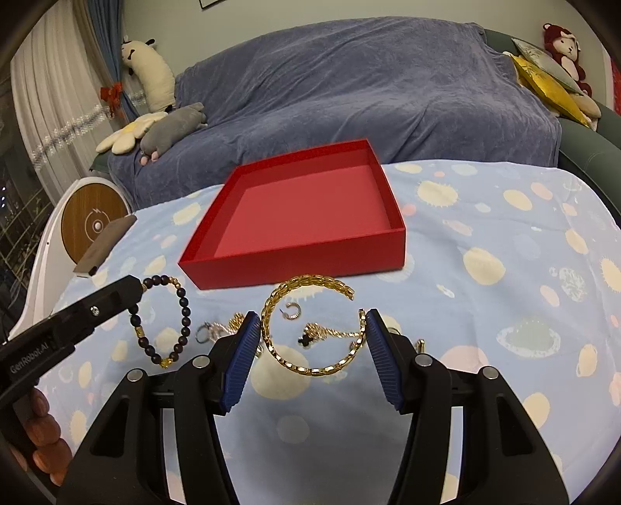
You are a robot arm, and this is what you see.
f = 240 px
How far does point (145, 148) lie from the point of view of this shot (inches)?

Somewhere near 38.1 inches.

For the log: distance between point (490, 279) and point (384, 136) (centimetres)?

Somewhere around 68.1 centimetres.

